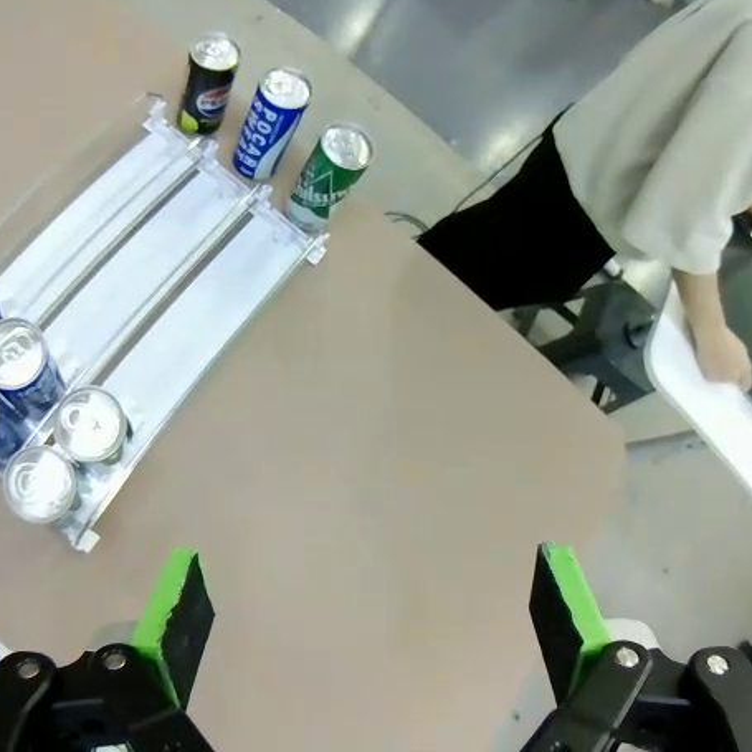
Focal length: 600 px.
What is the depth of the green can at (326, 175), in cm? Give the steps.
Physical size: about 4.8 cm
Edges: (306, 162), (349, 190)
Size in the image = sqrt((349 - 306)^2 + (190 - 162)^2) = 51 px
Distance from the camera = focal length * physical size / size in the image = 600 * 4.8 / 51 = 56.5 cm
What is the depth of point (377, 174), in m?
1.766
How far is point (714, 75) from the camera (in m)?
0.560
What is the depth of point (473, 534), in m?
0.626
